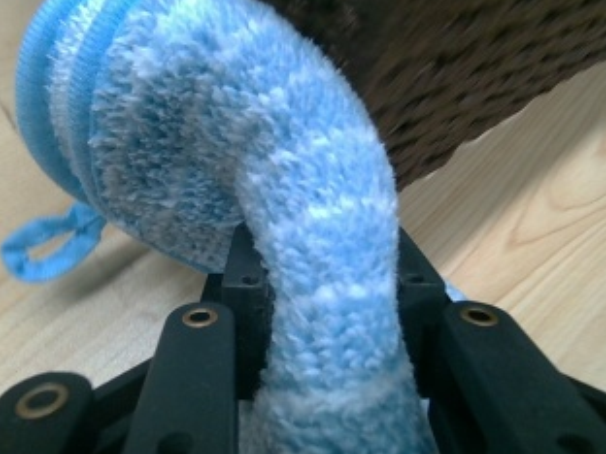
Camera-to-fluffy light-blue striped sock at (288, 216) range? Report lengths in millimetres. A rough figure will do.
75

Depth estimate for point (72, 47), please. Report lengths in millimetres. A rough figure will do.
78

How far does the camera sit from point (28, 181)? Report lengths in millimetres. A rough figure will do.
173

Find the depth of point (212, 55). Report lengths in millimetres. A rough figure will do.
73

